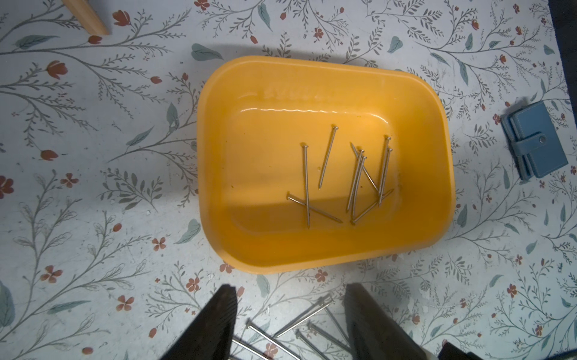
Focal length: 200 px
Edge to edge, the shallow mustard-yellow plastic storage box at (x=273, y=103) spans 0.162 m.
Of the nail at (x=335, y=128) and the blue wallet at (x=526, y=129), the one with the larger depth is the blue wallet.
